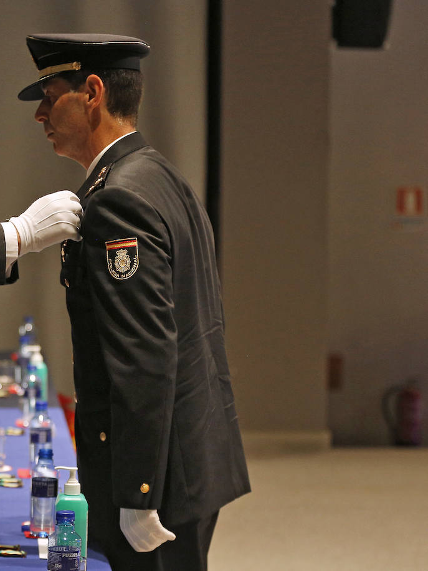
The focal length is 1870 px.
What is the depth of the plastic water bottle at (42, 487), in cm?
435.8
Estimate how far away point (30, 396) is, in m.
5.703
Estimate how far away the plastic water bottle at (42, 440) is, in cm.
500.9
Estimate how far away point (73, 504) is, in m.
4.080
